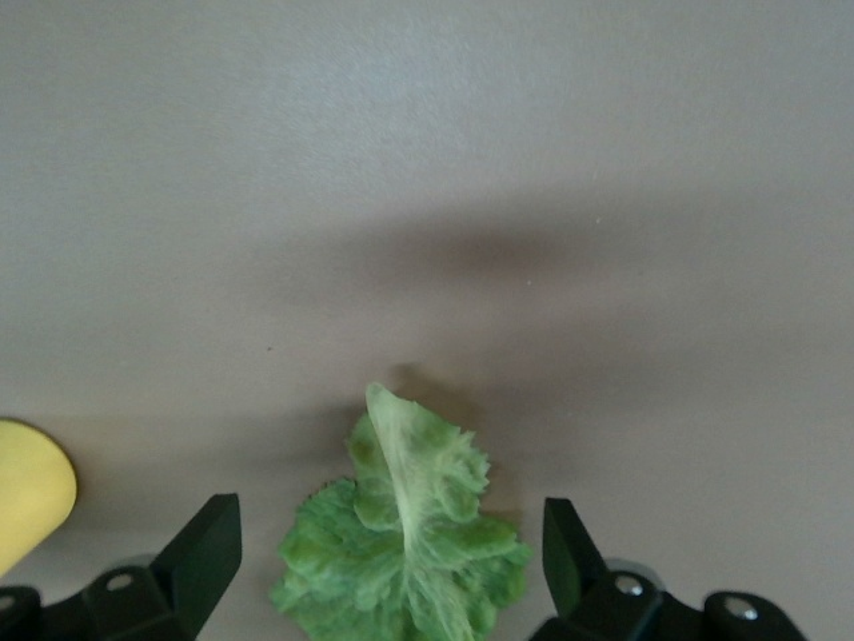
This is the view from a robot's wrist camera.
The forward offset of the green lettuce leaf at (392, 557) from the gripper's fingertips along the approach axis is 67 millimetres.
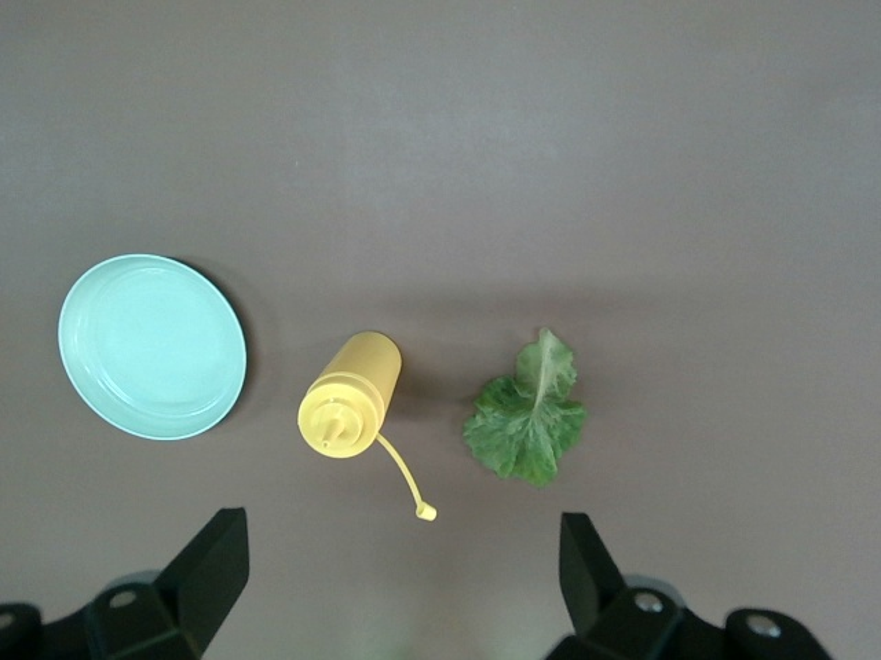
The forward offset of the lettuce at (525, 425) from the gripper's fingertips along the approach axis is 382 millimetres.
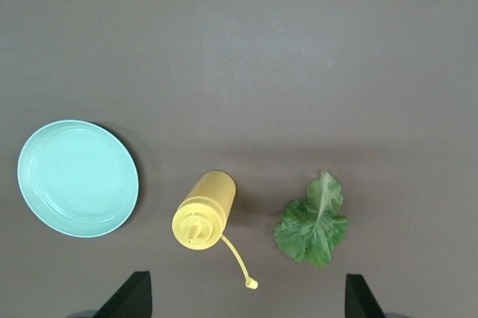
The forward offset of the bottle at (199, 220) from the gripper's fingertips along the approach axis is 226 millimetres.
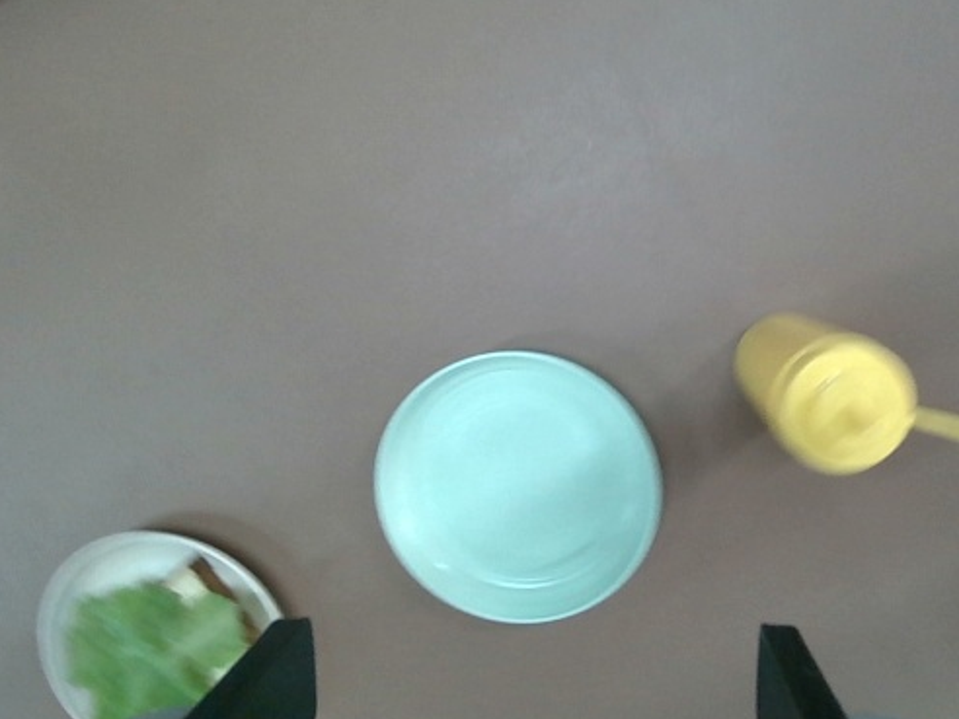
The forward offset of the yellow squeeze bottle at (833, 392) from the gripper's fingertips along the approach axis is 191 millimetres.
